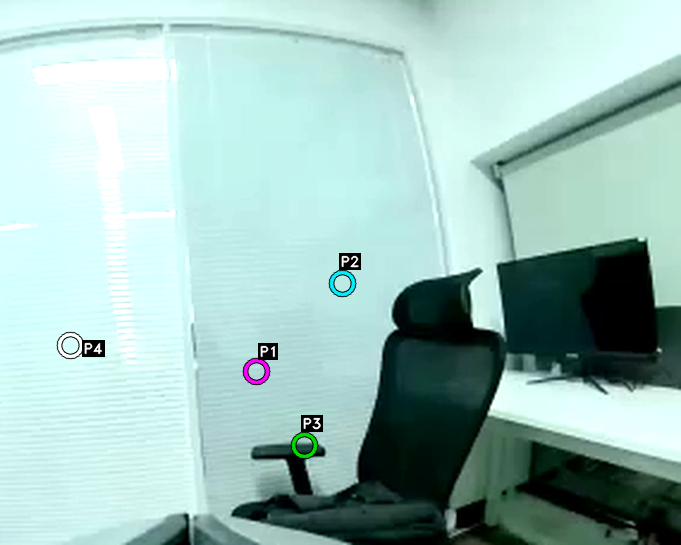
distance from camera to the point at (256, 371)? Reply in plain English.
Maybe 136 cm.
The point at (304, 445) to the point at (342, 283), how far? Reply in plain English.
About 70 cm, straight-line.
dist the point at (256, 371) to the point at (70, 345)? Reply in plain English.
They're about 74 cm apart.
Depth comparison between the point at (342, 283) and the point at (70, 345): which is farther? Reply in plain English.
Looks like the point at (342, 283).
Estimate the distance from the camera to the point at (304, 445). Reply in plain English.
Somewhere near 118 cm.
